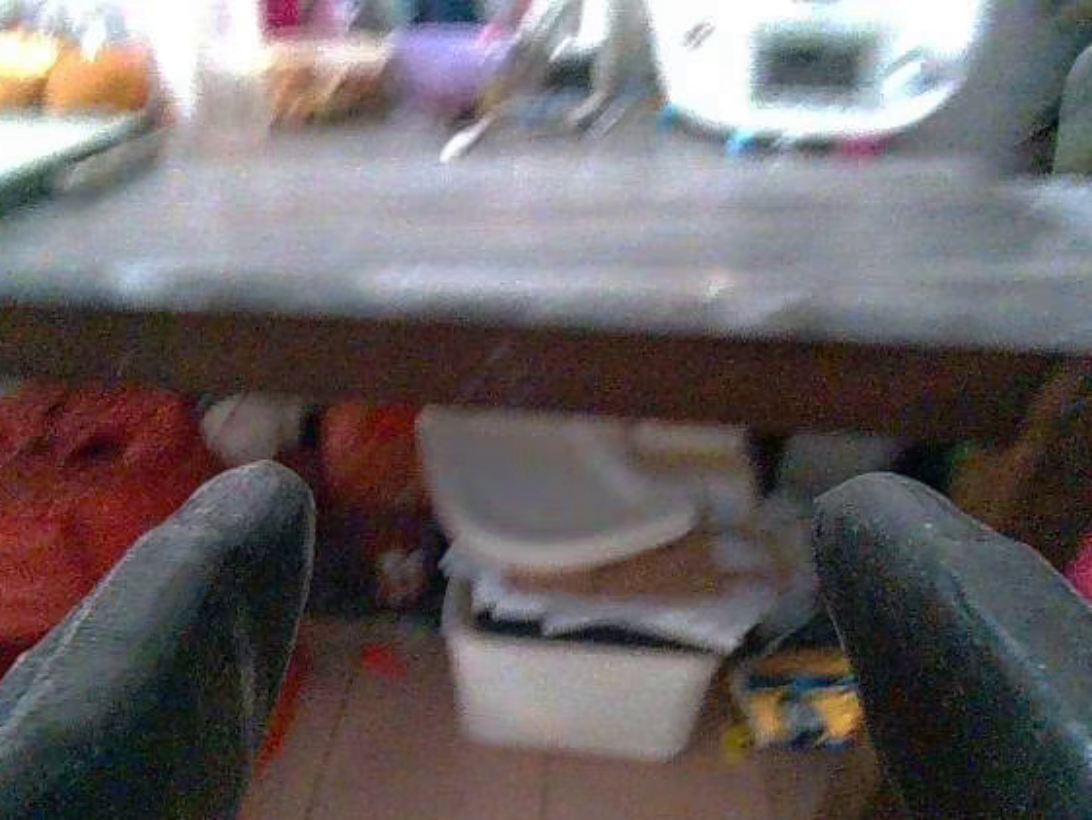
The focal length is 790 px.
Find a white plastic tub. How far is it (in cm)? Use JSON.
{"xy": [602, 700], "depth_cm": 88.1}
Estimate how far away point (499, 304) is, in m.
0.41
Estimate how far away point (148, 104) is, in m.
0.72
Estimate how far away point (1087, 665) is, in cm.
6.1
